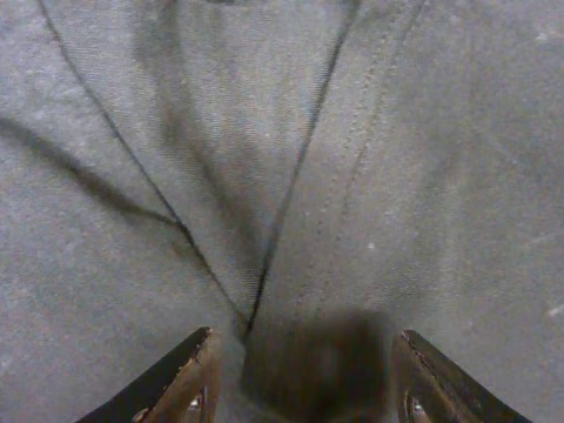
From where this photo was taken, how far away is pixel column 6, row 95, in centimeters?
12.1 centimeters
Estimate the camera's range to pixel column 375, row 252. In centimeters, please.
12.7 centimeters
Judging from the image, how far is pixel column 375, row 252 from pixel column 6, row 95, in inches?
5.0 inches
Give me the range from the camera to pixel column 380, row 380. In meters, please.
0.123 meters
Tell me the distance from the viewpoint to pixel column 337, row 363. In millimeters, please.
123 millimeters
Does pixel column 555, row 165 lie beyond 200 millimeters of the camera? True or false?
false
